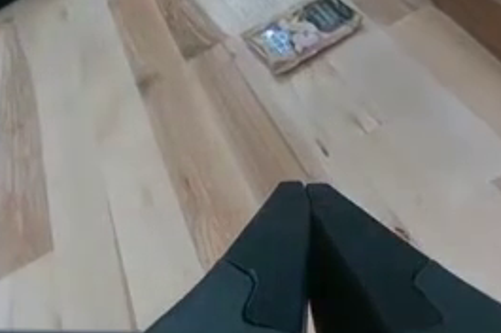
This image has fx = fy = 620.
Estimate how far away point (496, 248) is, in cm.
28.5
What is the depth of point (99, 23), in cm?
59.0
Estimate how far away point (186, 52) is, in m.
0.498
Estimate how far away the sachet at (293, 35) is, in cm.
46.4
